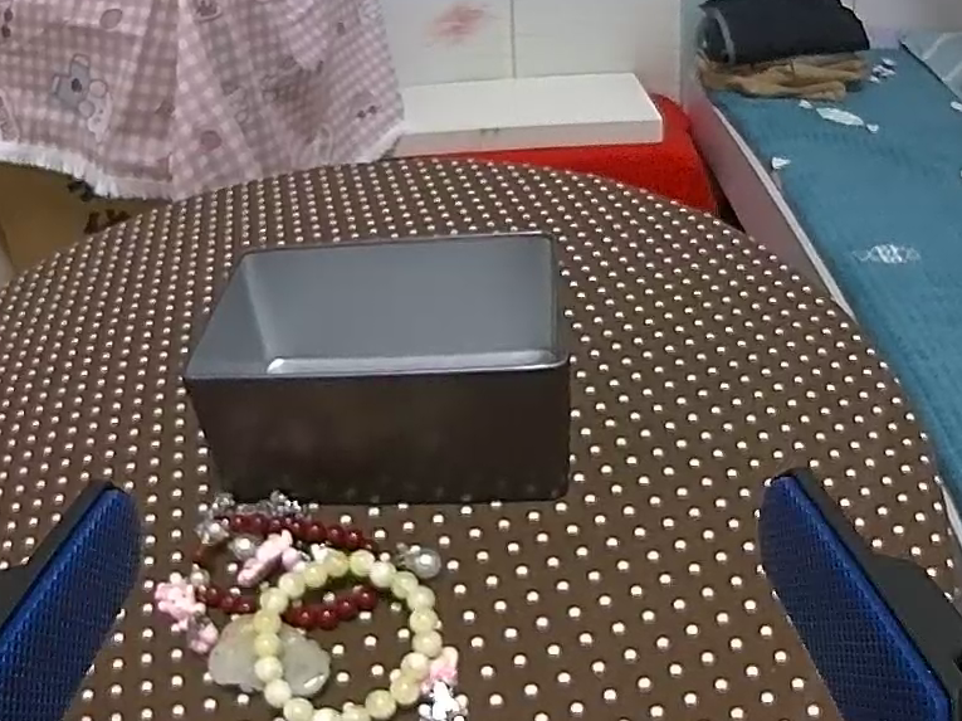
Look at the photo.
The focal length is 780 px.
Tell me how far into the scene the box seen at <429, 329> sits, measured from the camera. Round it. 37 cm
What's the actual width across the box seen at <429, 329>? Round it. 14 cm
